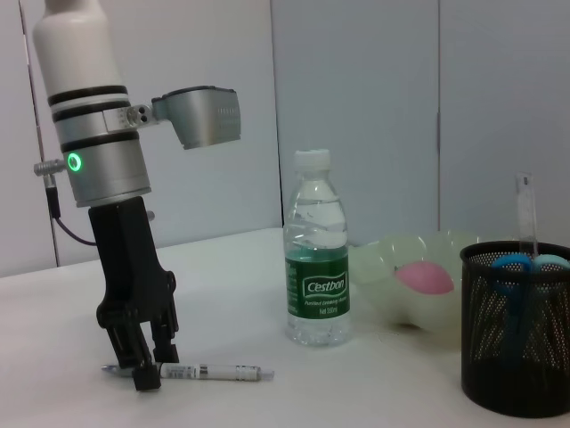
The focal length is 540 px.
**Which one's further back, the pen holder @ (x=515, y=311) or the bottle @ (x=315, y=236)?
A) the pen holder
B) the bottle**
B)

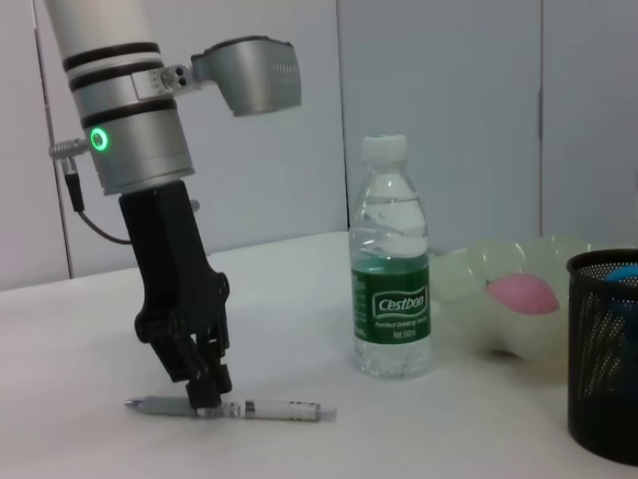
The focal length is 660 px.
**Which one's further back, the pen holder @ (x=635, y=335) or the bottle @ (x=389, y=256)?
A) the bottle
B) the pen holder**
A)

